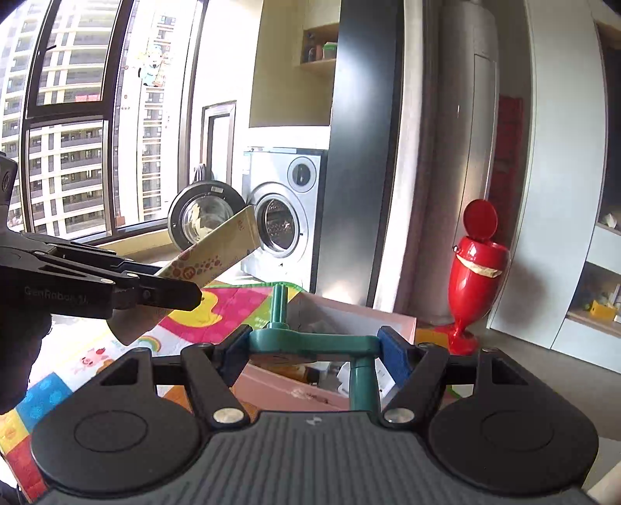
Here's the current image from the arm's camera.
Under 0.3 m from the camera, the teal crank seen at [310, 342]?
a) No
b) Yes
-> b
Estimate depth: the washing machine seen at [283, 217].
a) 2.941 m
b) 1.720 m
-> b
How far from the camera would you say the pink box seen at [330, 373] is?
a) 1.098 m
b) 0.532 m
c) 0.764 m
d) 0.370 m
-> d
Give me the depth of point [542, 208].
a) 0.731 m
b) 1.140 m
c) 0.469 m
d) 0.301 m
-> b
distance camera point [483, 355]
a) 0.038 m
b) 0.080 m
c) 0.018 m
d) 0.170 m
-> b
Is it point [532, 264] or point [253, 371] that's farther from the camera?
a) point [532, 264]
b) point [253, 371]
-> a
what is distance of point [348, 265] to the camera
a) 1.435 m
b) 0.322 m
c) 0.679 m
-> a
